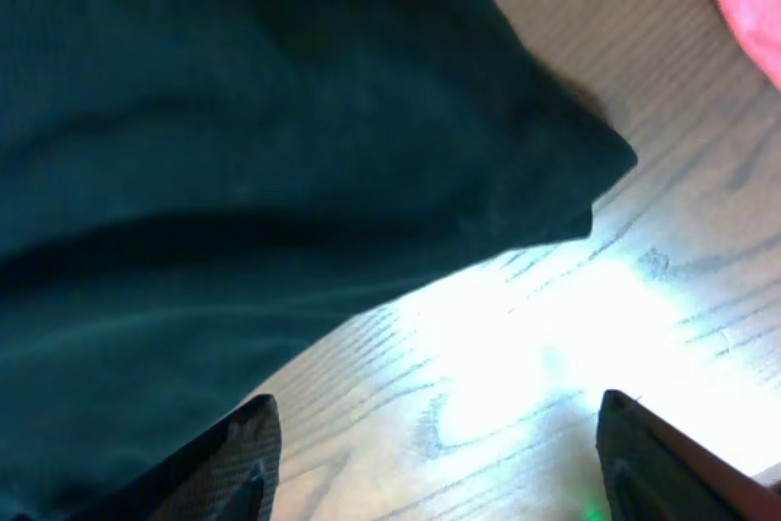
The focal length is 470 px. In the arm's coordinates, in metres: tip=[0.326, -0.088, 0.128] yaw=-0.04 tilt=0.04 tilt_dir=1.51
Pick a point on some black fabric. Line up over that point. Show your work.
Black fabric: pixel (261, 158)
Spot straight below the gripper: (436, 218)
Gap right in the picture ≈ -0.082 m
Gap up in the picture ≈ 0.028 m
Picture right, in the arm's axes = (cos(yaw), sin(yaw)) = (cos(-0.04), sin(-0.04)) = (0.999, -0.040)
Picture up, in the arm's axes = (-sin(yaw), cos(yaw)) = (0.040, 0.999)
Move = gap right × picture right + gap up × picture up = -0.082 × (0.999, -0.040) + 0.028 × (0.040, 0.999) = (-0.081, 0.031) m
Target = tip + move = (0.326, -0.088) + (-0.081, 0.031) = (0.245, -0.057) m
Distance to move = √((-0.081)² + 0.031²) = 0.087 m
Lined up before moving (within 0.02 m)? 0.087 ≥ 0.02, so no
